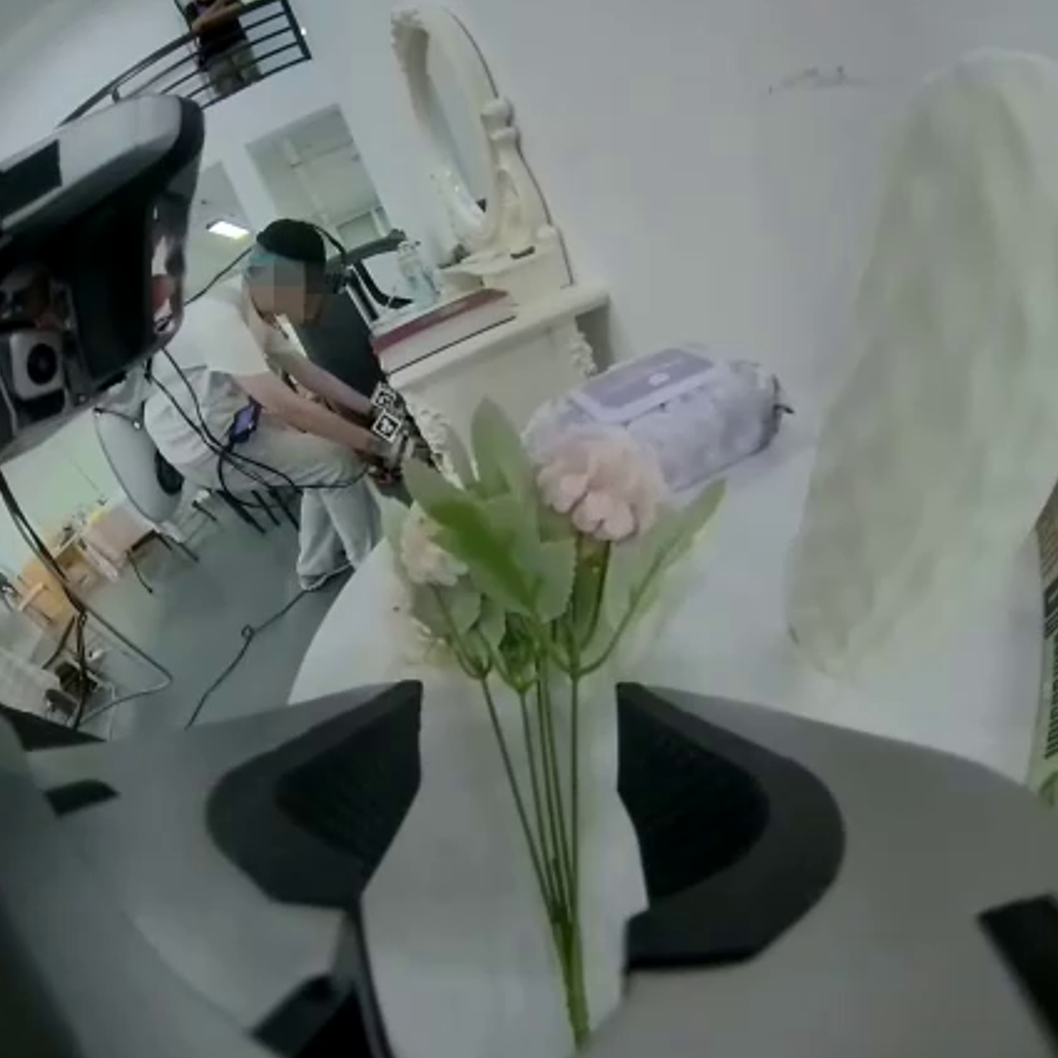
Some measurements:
grip width for the pale pink flower at (601, 479) (cm)	3.9
